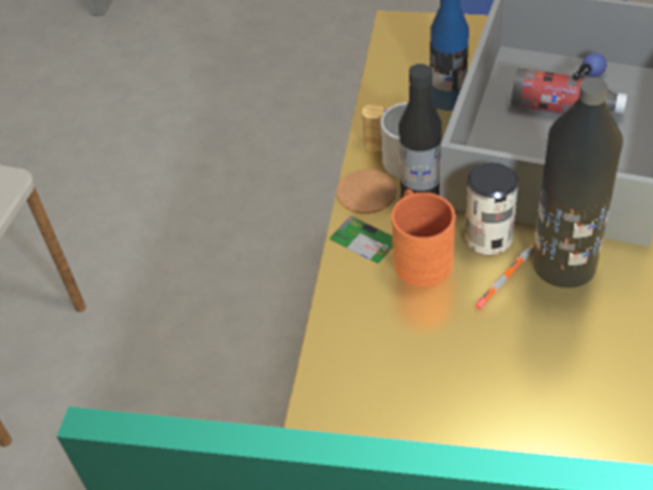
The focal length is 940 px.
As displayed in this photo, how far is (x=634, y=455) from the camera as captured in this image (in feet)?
3.563

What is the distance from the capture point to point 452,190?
4.372ft

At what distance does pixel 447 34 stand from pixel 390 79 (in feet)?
0.623

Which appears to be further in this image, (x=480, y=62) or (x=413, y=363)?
(x=480, y=62)

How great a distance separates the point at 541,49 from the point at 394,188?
40.5 centimetres

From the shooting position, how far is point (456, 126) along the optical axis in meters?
1.319

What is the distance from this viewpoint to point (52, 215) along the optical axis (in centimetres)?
261.7

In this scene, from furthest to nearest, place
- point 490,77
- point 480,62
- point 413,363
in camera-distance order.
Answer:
1. point 490,77
2. point 480,62
3. point 413,363

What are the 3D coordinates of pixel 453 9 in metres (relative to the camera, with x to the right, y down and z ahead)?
(0.188, -0.347, 1.375)

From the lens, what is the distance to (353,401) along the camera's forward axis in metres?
1.164

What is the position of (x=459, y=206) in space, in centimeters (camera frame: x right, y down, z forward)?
(19.2, -5.5, 135.2)

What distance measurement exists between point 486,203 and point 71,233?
161.5 cm

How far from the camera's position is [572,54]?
1.561m

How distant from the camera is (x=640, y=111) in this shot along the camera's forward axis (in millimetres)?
1463

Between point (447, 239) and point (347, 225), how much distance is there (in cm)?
18.8

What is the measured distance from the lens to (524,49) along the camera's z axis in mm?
1586
